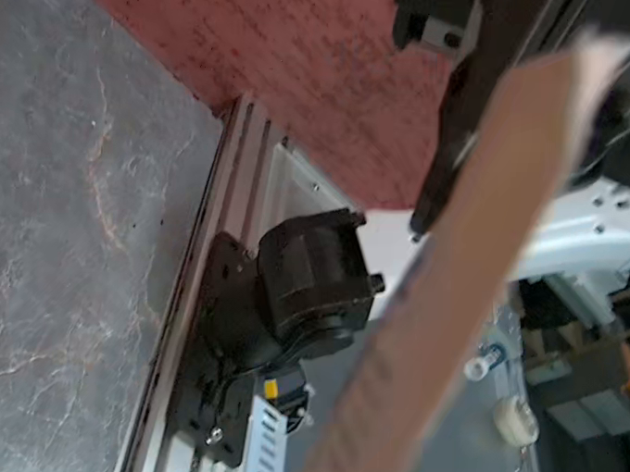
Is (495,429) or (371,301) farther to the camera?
(495,429)

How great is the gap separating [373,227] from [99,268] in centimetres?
20.5

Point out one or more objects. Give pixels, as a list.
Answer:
- seed bag [394,371]

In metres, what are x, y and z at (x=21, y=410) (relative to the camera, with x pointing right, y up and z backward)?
(-0.183, -0.103, -0.359)

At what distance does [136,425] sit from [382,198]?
0.485m

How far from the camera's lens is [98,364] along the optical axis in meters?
0.420

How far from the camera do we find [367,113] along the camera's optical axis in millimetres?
753

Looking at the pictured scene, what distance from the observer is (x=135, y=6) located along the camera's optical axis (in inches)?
26.40

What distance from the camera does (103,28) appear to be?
58.6 centimetres

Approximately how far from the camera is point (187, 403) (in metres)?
0.456

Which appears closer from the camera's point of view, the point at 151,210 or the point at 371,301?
the point at 371,301

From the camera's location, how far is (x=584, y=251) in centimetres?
45.3

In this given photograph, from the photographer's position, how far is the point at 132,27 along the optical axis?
0.686 m

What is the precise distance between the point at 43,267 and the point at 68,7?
10.50 inches

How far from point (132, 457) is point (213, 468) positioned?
0.071m

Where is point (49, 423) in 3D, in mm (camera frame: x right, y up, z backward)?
(-170, -113, -371)

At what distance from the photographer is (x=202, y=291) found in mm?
525
